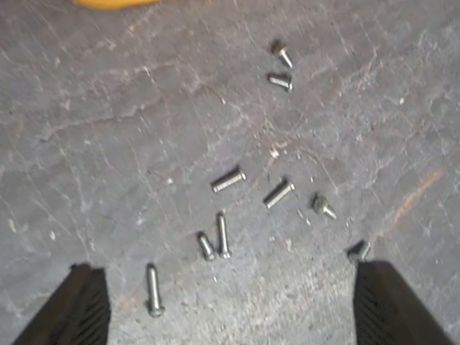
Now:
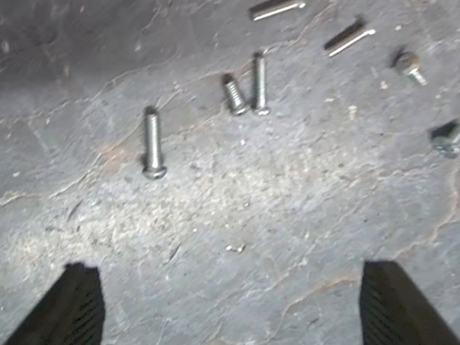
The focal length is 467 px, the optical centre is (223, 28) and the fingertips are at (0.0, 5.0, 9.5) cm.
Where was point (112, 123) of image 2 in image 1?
[125, 279]
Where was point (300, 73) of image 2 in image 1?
[249, 223]
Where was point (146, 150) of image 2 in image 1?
[149, 296]
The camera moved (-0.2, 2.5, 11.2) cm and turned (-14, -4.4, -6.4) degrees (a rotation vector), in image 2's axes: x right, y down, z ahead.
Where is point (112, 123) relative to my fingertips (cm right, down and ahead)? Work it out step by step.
Same point in image 1: (125, 279)
Lens distortion: small
Without the rotation = (125, 279) rotated by (14, 4.4, 6.4) degrees = (150, 136)
Parallax in x = 150 - 112 = 38 px
Pixels from centre = 150 - 223 = -73 px
Depth = (focal length · move right - pixels from centre · move ahead) / parallax = (467 · (-0.2) - (-73) · 11.2) / 38 = (-93.4 - (-817.6)) / 38 = 724.2 / 38 = 19.1 cm
Right of the camera ≈ -4.5 cm
Down from the camera ≈ 3.6 cm
From the fingertips = (right, down, depth) - fingertips = (-4.5, 3.6, 19.1) - (0.0, 5.0, 9.5) = (-4.5, -1.4, 9.6) cm
Between the fingers? no
